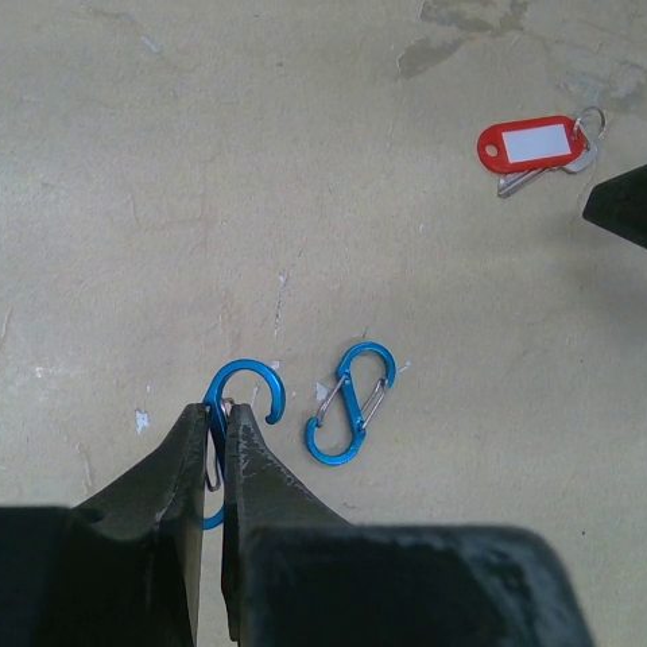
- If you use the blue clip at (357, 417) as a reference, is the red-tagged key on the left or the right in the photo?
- Right.
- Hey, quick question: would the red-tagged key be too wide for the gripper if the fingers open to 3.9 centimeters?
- No.
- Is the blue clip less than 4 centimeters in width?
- Yes.
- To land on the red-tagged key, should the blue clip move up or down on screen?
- Up.
